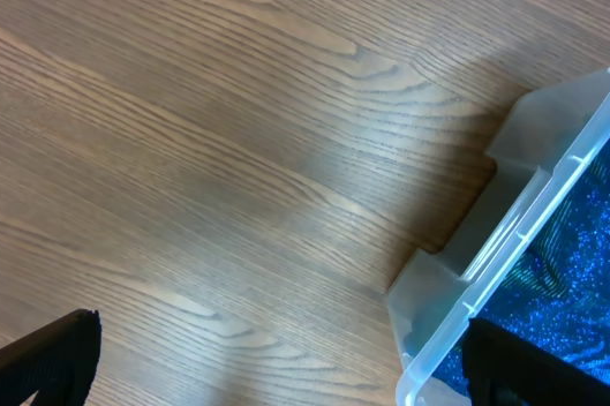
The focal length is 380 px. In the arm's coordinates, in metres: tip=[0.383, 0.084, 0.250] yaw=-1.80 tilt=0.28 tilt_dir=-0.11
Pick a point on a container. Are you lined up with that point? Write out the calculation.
Container: at (563, 121)
Where the gripper would land: (288, 188)
Error right in the image ~ 0.178 m
Error up in the image ~ 0.060 m
Image right, in the arm's axes = (cos(yaw), sin(yaw)) = (cos(-1.80), sin(-1.80)) = (-0.227, -0.974)
Image up, in the arm's axes = (-sin(yaw), cos(yaw)) = (0.974, -0.227)
Move = error right * image right + error up * image up = 0.178 * (-0.227, -0.974) + 0.060 * (0.974, -0.227) = (0.018, -0.187) m
Goal = tip + move = (0.383, 0.084) + (0.018, -0.187) = (0.401, -0.103) m
Length of the move = sqrt(0.018**2 + (-0.187)**2) = 0.188 m
Lined up (within 0.02 m)? 0.188 >= 0.02, so no
